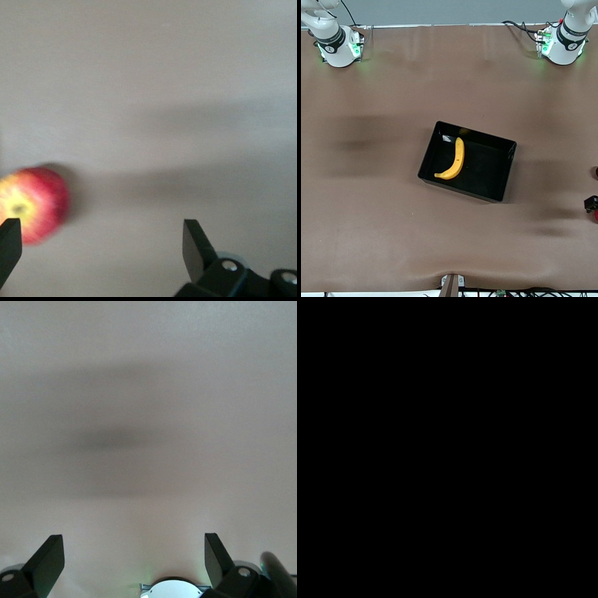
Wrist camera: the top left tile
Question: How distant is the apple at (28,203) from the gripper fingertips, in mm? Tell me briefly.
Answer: From the end effector fingertips to the apple at (28,203) it is 102mm.

